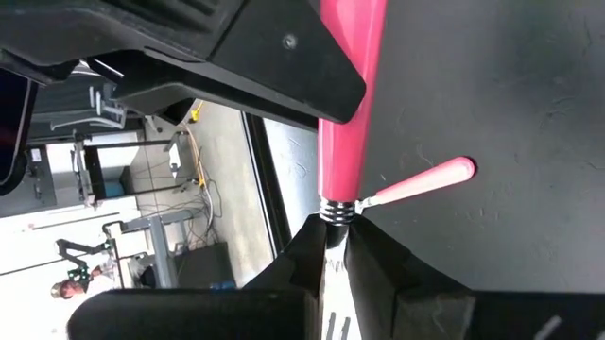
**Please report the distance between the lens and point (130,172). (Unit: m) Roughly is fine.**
I'd say 3.63 meters.

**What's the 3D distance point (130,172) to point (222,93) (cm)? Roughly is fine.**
Estimated: 408 centimeters.

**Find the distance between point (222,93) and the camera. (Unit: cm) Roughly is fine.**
About 10 centimeters.

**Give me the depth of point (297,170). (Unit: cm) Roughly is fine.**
The depth is 43 centimeters.

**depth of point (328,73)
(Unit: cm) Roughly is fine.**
Around 7 centimeters.

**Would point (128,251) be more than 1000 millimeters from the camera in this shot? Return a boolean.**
True

